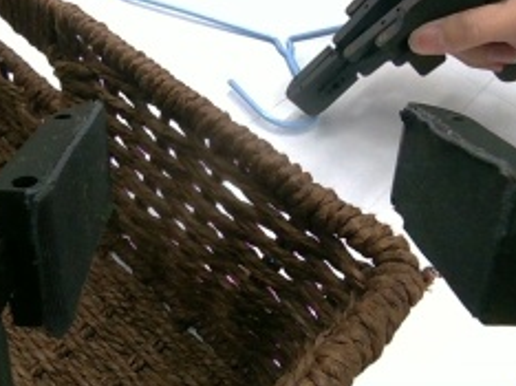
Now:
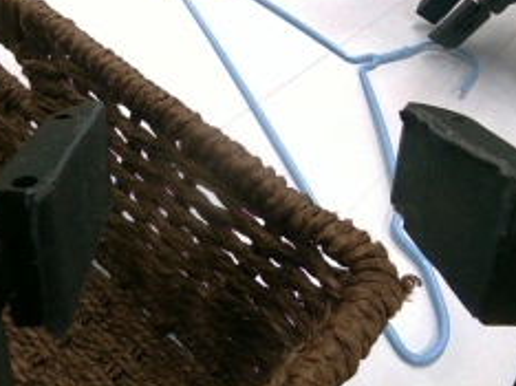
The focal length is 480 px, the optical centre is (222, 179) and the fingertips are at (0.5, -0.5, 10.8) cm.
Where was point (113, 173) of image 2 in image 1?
[141, 170]
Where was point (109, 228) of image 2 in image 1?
[134, 224]
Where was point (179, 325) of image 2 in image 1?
[200, 320]
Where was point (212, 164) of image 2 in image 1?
[240, 161]
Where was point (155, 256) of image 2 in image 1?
[180, 252]
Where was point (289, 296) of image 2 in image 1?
[313, 288]
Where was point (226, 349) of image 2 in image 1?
[246, 343]
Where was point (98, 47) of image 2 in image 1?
[130, 49]
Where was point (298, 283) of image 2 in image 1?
[322, 275]
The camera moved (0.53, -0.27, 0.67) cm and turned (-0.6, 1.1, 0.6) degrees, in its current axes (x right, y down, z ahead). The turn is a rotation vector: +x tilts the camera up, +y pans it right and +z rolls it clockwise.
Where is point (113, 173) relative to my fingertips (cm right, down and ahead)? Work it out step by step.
Match in image 1: (141, 170)
Lens distortion: small
Corrected for the turn = (141, 170) rotated by (0.6, -1.1, -0.6) degrees = (131, 166)
Disparity in x = 131 - 113 = 18 px
Pixels from centre = 131 - 222 = -91 px
Depth = (focal length * move right - pixels from centre * move ahead) / disparity = (480 * 0.53 - (-91) * 0.67) / 18 = (254.4 - (-60.97)) / 18 = 315.37 / 18 = 17.5 cm
Right of the camera = (x - centre x) * depth / focal length = (113 - 222) * 17.5 / 480 = -4.0 cm
Down from the camera = (y - centre y) * depth / focal length = (173 - 179) * 17.5 / 480 = -0.2 cm
From the fingertips = (right, down, depth) - fingertips = (-4.0, -0.2, 17.5) - (0.5, -0.5, 10.8) = (-4.5, 0.3, 6.7) cm
Between the fingers? no
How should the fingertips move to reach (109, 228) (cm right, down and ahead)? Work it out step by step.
Match in image 1: (134, 224)
Lens distortion: small
Corrected for the turn = (134, 224) rotated by (0.6, -1.1, -0.6) degrees = (125, 220)
Disparity in x = 125 - 109 = 16 px
Pixels from centre = 125 - 222 = -97 px
Depth = (focal length * move right - pixels from centre * move ahead) / disparity = (480 * 0.53 - (-97) * 0.67) / 16 = (254.4 - (-64.99)) / 16 = 319.39 / 16 = 20.0 cm
Right of the camera = (x - centre x) * depth / focal length = (109 - 222) * 20.0 / 480 = -4.7 cm
Down from the camera = (y - centre y) * depth / focal length = (228 - 179) * 20.0 / 480 = 2.0 cm
From the fingertips = (right, down, depth) - fingertips = (-4.7, 2.0, 20.0) - (0.5, -0.5, 10.8) = (-5.2, 2.5, 9.2) cm
Between the fingers? no
